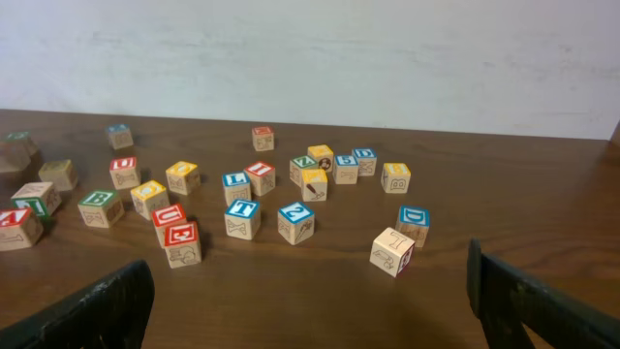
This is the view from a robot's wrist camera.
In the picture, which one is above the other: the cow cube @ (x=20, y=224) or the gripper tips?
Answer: In the picture, the cow cube @ (x=20, y=224) is above the gripper tips.
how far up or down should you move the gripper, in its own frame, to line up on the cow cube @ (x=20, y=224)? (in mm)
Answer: It's 104 mm down in the gripper's frame.
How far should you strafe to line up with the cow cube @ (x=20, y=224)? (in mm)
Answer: Around 286 mm to the left.
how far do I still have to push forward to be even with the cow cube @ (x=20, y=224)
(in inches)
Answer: 7.3 in.
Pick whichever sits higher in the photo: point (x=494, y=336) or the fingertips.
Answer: The fingertips are higher in the photo.
